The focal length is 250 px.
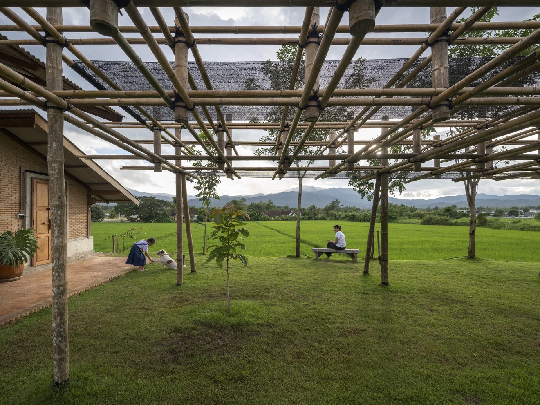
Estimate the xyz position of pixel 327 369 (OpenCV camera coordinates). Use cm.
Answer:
(75, 220, 336)

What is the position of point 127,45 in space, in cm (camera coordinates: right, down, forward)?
(-110, -121, 189)

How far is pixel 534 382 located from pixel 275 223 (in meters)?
36.6

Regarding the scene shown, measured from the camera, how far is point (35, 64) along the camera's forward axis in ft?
17.5

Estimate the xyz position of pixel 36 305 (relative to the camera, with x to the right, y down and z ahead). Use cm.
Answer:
(-461, 204, 471)

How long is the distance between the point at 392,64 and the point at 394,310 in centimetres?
447

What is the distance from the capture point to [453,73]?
151 inches

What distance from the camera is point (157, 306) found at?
514cm

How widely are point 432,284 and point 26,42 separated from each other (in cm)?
960

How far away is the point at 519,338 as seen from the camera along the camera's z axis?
14.0 feet

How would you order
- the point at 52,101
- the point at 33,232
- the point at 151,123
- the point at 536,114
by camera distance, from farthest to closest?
1. the point at 33,232
2. the point at 151,123
3. the point at 536,114
4. the point at 52,101

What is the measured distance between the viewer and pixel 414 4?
1708 mm

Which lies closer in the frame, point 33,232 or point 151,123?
point 151,123

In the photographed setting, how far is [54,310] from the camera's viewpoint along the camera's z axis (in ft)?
9.07

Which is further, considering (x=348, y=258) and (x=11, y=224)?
(x=348, y=258)

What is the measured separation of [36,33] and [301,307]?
585 centimetres

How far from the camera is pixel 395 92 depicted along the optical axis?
2.80 m

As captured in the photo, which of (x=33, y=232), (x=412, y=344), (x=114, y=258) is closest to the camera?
(x=412, y=344)

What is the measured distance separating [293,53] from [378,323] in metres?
9.32

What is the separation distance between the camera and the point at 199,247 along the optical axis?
1536 centimetres

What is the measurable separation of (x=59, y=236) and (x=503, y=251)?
60.4 feet

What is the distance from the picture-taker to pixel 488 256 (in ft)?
41.7

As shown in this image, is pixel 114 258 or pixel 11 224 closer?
pixel 11 224
